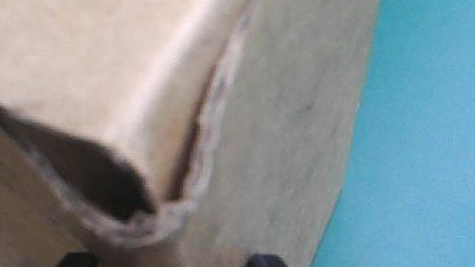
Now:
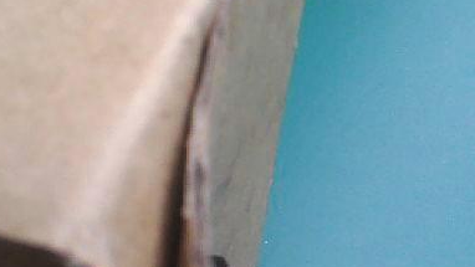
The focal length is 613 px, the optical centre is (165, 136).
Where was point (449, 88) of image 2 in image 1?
out of view
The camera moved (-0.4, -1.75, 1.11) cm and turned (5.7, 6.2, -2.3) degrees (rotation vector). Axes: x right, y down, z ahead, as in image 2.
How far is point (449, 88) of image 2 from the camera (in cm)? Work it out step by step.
Same point in image 1: out of view, so can't triangulate
Depth by eye ≈ 29.3 cm
